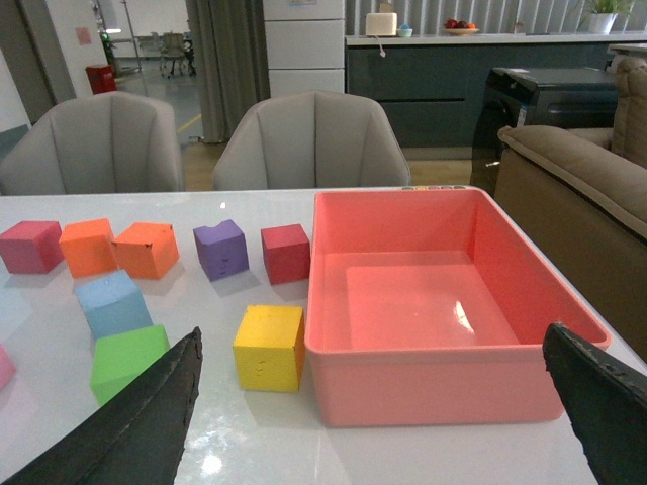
<question>Is the pink bin at <425, 388> beyond where the jaws end up after a 4 inches advance along their pointing direction?
[A] No
[B] Yes</question>
<answer>B</answer>
<question>Tell me how to nudge the arm so it's aiming right at the pink bin at <425, 388>.
[A] right by 3.0 inches / up by 7.9 inches
[B] left by 3.0 inches / down by 7.9 inches
[C] right by 3.0 inches / down by 7.9 inches
[D] left by 3.0 inches / up by 7.9 inches</question>
<answer>C</answer>
